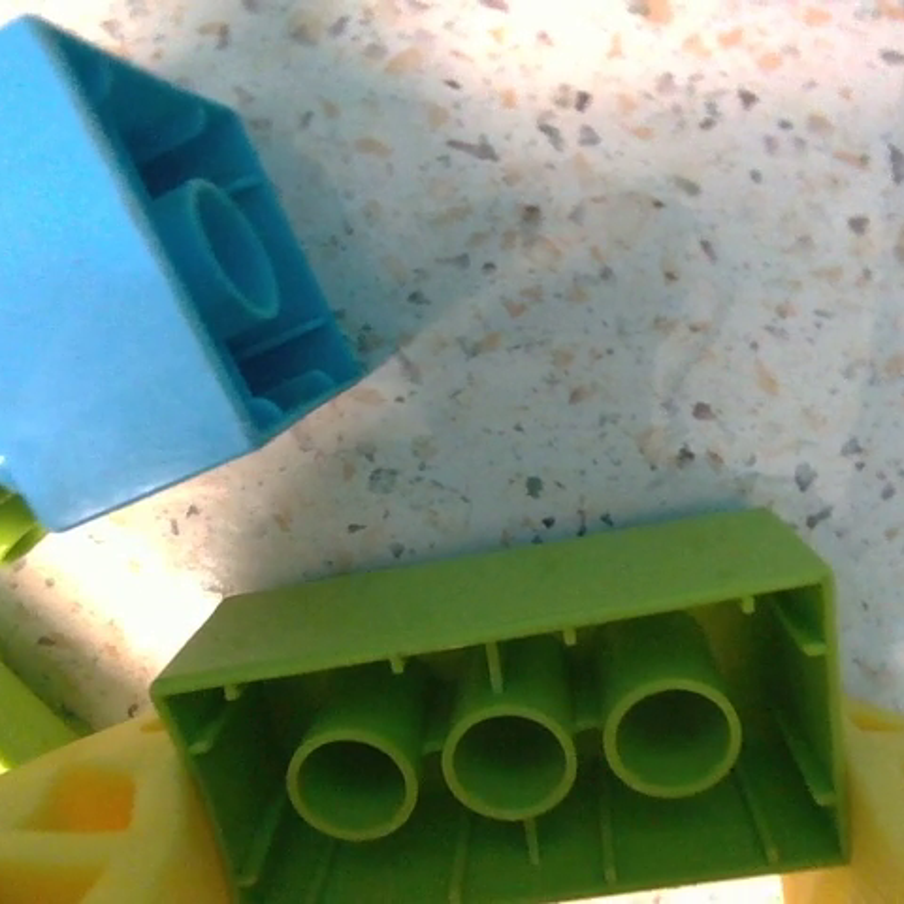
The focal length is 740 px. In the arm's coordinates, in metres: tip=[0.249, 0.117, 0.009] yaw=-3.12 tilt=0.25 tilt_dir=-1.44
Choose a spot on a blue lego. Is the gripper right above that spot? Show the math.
Blue lego: pixel (95, 311)
Spot straight below the gripper: (529, 733)
Gap right in the picture ≈ -0.029 m
Gap up in the picture ≈ 0.053 m
Picture right, in the arm's axes = (cos(yaw), sin(yaw)) = (cos(-3.12), sin(-3.12)) = (-1.000, -0.022)
Picture up, in the arm's axes = (-sin(yaw), cos(yaw)) = (0.022, -1.000)
Move = gap right × picture right + gap up × picture up = -0.029 × (-1.000, -0.022) + 0.053 × (0.022, -1.000) = (0.030, -0.052) m
New position = tip + move = (0.249, 0.117) + (0.030, -0.052) = (0.279, 0.065) m
Length of the move = √(0.030² + (-0.052)²) = 0.060 m
Lined up (within 0.02 m)? 0.060 ≥ 0.02, so no
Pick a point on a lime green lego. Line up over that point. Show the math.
Lime green lego: pixel (516, 707)
Spot straight below the gripper: (529, 733)
Gap right in the picture ≈ -0.001 m
Gap up in the picture ≈ 0.016 m
Picture right, in the arm's axes = (cos(yaw), sin(yaw)) = (cos(-3.12), sin(-3.12)) = (-1.000, -0.022)
Picture up, in the arm's axes = (-sin(yaw), cos(yaw)) = (0.022, -1.000)
Move = gap right × picture right + gap up × picture up = -0.001 × (-1.000, -0.022) + 0.016 × (0.022, -1.000) = (0.001, -0.016) m
New position = tip + move = (0.249, 0.117) + (0.001, -0.016) = (0.250, 0.101) m
Length of the move = √(0.001² + (-0.016)²) = 0.016 m
Lined up before the move (within 0.02 m)? 0.016 < 0.02, so yes
